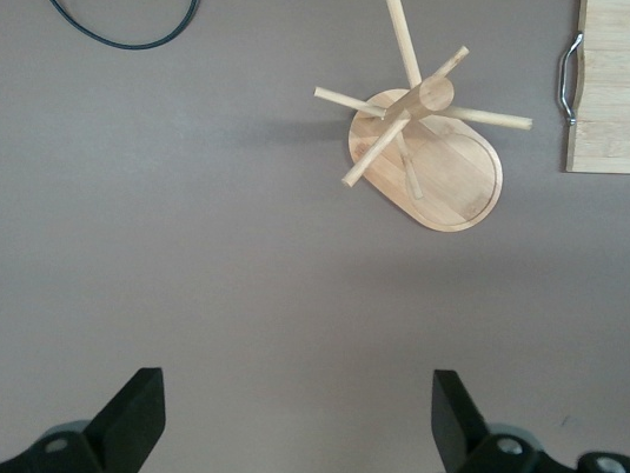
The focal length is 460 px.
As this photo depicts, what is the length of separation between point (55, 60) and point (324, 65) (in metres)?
0.34

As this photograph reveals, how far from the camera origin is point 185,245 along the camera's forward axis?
616 mm

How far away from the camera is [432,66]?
1.894 feet

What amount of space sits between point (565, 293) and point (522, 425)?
0.20 metres

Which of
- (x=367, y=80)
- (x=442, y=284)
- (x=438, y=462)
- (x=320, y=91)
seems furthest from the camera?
(x=438, y=462)

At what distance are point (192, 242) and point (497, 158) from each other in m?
0.42

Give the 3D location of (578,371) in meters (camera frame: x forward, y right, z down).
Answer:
(0.641, 0.376, 0.192)

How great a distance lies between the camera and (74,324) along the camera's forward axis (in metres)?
0.63

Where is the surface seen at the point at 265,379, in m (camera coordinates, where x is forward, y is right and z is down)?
(0.645, -0.069, 0.200)

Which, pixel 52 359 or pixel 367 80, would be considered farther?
pixel 52 359

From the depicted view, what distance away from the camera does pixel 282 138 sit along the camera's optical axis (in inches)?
23.35

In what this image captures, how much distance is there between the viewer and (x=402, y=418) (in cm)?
65.3

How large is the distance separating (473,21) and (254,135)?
1.040 feet

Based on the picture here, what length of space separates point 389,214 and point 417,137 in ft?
0.35

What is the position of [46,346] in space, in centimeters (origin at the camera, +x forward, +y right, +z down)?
(63.9, -37.0, 15.2)

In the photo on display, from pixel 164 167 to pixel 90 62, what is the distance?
16.1cm

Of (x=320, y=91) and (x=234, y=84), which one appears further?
(x=234, y=84)

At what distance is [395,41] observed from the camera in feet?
1.88

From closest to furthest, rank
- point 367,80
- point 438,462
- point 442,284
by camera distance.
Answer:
point 367,80, point 442,284, point 438,462

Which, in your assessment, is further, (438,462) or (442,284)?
(438,462)

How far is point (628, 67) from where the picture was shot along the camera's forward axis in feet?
1.84

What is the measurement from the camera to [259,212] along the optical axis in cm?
60.8

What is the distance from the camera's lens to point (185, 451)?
66.3 cm
